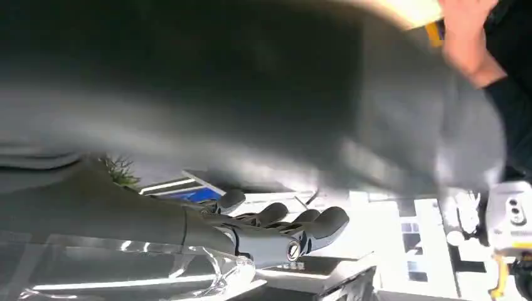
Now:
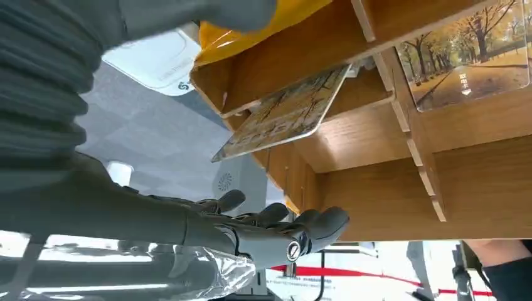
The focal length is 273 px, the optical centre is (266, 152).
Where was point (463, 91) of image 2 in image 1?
out of view
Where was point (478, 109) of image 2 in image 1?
out of view
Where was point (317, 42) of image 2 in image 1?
out of view
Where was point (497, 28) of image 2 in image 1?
out of view
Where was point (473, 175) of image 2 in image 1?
out of view
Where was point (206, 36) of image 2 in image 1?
out of view
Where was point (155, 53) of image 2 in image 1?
out of view
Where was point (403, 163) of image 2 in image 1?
out of view
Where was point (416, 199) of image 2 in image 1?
out of view
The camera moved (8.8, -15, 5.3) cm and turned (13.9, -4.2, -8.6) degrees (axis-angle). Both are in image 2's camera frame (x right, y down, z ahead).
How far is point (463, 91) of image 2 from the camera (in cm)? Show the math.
Match in image 1: out of view, so can't triangulate
Estimated depth: about 15.2 cm
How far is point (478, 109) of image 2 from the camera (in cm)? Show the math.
Match in image 1: out of view, so can't triangulate
Estimated depth: about 15.9 cm
